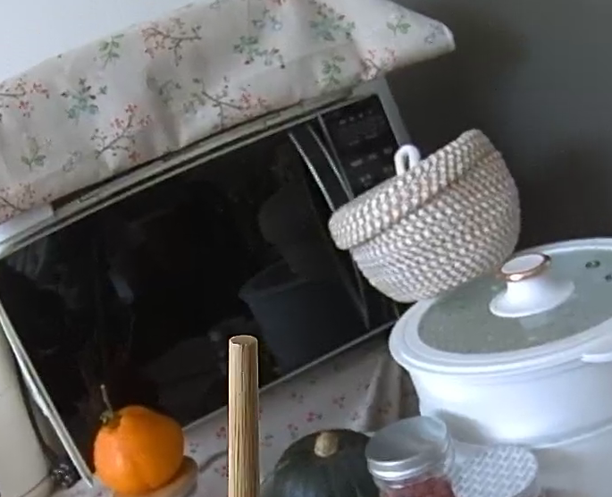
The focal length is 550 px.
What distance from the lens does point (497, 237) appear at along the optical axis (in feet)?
1.801

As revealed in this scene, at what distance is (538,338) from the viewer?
1.409 ft

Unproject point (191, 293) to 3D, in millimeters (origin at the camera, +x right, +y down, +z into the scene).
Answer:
(-116, 45, 667)

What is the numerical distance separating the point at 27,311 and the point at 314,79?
36.8 centimetres

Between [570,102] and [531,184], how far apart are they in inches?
6.00

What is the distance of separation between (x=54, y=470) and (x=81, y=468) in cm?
12.0

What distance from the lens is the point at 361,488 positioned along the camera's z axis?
506 millimetres

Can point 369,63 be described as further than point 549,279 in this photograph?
Yes

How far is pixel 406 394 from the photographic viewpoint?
0.786 meters

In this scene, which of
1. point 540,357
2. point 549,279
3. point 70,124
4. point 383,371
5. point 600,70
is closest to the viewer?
point 540,357

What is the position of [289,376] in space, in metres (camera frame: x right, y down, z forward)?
(-0.017, 0.138, 0.705)

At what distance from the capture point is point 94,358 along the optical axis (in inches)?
24.78

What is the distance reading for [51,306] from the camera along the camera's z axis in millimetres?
611

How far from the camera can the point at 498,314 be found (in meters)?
0.492

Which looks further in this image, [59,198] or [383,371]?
[383,371]

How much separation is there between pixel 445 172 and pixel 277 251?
23.2 cm

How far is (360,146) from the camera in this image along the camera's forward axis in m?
0.710

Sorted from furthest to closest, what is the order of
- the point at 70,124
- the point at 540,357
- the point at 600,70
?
the point at 600,70
the point at 70,124
the point at 540,357

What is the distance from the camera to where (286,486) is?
20.70 inches

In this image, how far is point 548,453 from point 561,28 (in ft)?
1.572

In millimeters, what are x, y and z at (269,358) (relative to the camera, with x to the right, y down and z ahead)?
(-39, 118, 702)

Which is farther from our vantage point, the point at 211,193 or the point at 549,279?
the point at 211,193

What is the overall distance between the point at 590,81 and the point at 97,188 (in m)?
0.527
